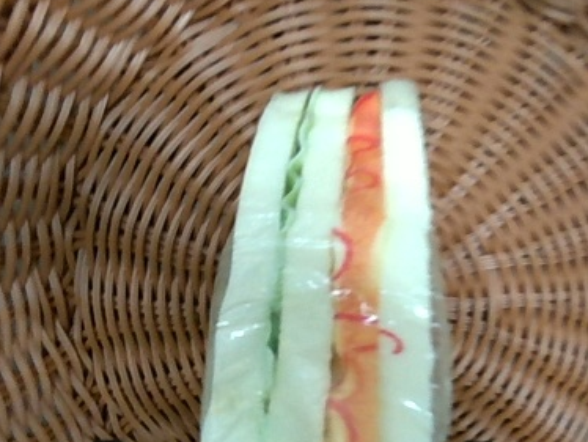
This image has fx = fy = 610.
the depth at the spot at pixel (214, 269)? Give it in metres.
0.219 metres

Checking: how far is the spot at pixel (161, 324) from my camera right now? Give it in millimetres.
222 millimetres

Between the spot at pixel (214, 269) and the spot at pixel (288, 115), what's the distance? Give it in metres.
0.069 metres

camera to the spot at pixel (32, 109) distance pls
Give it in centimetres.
19.7 centimetres

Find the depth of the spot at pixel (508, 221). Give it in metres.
0.205 metres

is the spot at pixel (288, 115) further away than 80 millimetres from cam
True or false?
true

